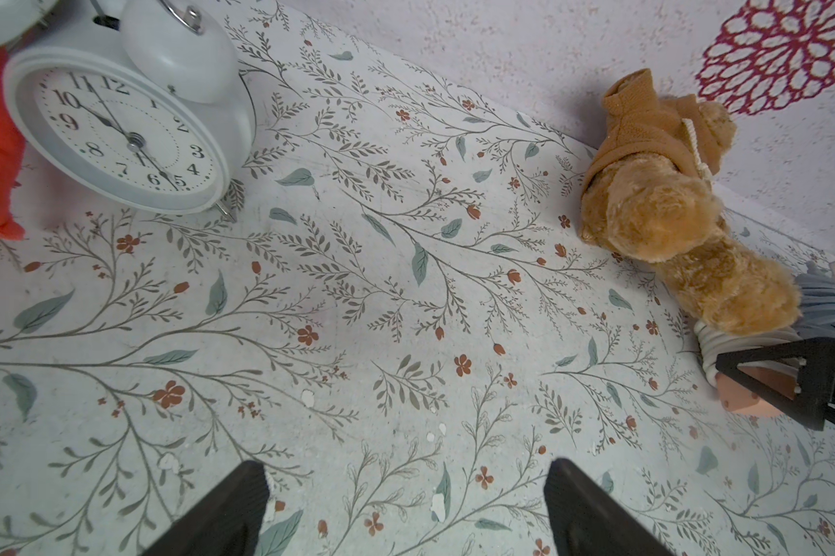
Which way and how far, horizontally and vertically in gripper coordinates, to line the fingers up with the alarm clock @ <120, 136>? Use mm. 174 to the left, 77 up
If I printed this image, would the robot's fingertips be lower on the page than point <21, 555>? no
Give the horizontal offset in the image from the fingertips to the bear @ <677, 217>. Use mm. 202 to the right
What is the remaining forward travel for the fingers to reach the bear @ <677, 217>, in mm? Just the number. 184
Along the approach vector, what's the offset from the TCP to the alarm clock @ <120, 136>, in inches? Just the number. 5.9
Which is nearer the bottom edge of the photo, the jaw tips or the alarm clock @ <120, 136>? the jaw tips
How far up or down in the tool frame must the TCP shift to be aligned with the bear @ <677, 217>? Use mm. 22 up
